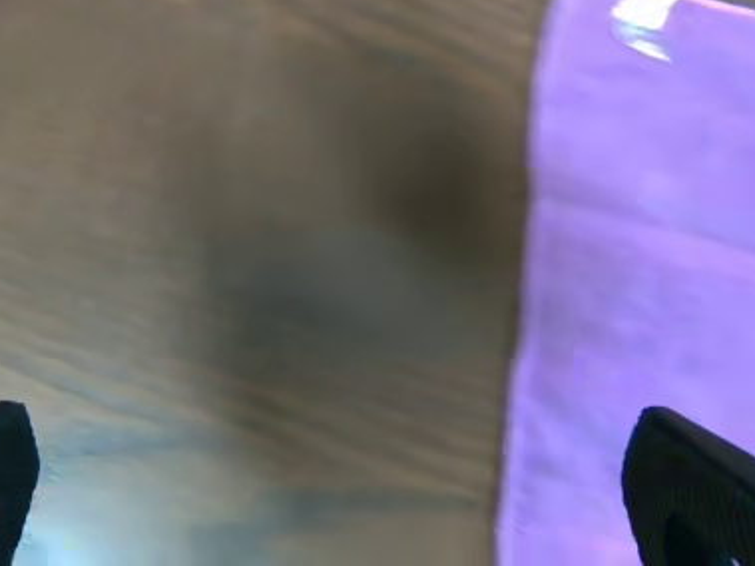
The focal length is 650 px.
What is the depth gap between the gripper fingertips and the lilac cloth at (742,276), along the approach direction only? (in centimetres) Close to 17.8 centimetres.
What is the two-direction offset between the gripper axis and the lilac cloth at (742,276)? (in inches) You'd move 7.5 inches to the right and 3.3 inches down.
